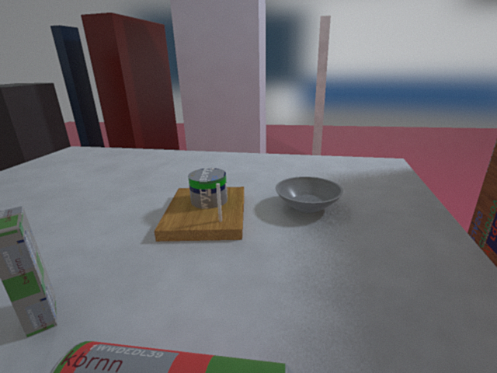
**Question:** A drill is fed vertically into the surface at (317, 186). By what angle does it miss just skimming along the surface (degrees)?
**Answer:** 42

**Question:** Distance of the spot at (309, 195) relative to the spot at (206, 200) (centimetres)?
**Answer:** 16

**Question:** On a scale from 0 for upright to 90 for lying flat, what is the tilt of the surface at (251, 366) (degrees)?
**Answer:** 63

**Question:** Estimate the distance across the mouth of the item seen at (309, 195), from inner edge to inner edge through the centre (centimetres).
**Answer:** 9

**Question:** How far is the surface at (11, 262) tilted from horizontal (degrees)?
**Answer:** 90

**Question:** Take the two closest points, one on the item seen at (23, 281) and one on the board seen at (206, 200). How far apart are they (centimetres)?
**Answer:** 11

